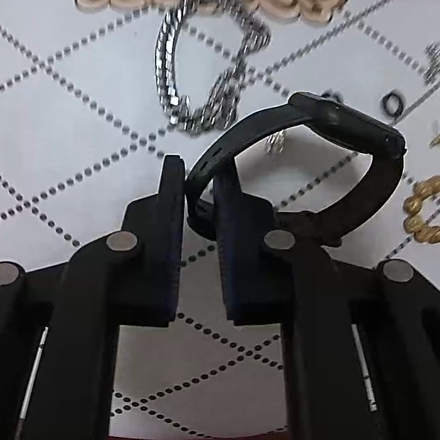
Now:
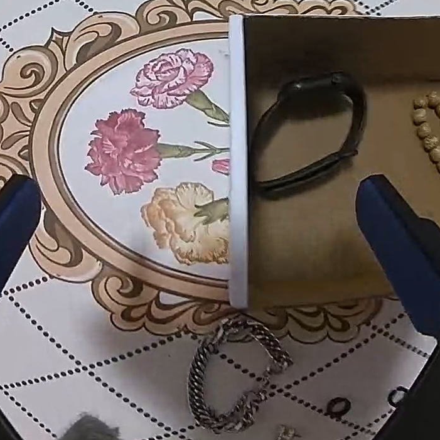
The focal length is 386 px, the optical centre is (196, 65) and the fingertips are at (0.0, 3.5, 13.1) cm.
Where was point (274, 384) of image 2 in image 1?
[252, 67]
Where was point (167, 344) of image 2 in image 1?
[133, 20]
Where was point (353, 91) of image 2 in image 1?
out of view
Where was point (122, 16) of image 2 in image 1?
out of view
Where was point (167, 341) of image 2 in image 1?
[133, 17]
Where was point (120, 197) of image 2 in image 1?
out of view
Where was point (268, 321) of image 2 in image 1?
out of view
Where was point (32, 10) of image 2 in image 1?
out of view
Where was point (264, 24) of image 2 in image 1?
out of view
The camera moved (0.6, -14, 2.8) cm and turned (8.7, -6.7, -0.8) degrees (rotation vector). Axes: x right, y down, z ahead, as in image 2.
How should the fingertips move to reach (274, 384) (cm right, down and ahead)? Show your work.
Match in image 1: (252, 67)
Lens distortion: too large to triangulate
Estimated depth ≈ 14.9 cm
Right of the camera ≈ 4.2 cm
Down from the camera ≈ 16.9 cm
Offset = (right, down, depth) − fingertips = (4.2, 16.9, 14.9) − (0.0, 3.5, 13.1) = (4.2, 13.4, 1.8) cm
Is that point where the fingertips would close? no
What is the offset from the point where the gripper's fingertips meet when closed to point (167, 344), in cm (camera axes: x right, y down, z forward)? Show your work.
Match in image 1: (133, 20)
Lens distortion: too large to triangulate
Estimated depth ≈ 16.3 cm
Right of the camera ≈ -1.5 cm
Down from the camera ≈ 14.6 cm
Offset = (right, down, depth) − fingertips = (-1.5, 14.6, 16.3) − (0.0, 3.5, 13.1) = (-1.5, 11.1, 3.2) cm
Is that point where the fingertips would close? no
